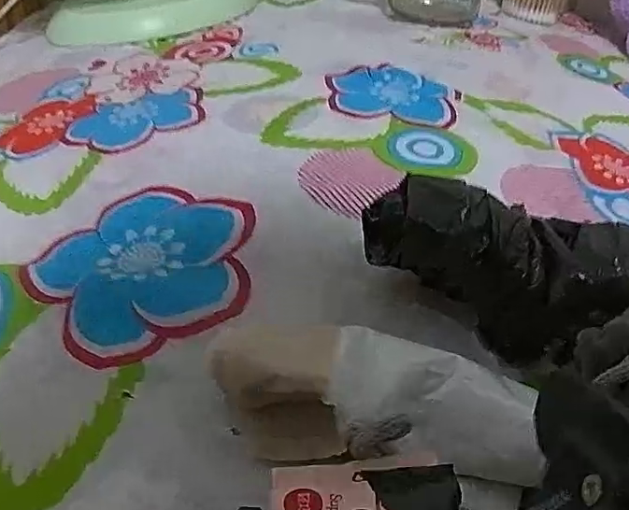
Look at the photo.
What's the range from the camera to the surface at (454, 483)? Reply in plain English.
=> The depth is 0.116 m.
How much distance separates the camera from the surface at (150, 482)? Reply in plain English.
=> Approximately 0.132 m.
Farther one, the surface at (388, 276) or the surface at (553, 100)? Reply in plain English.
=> The surface at (553, 100) is further.
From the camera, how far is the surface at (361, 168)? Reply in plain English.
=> Looks like 0.246 m.
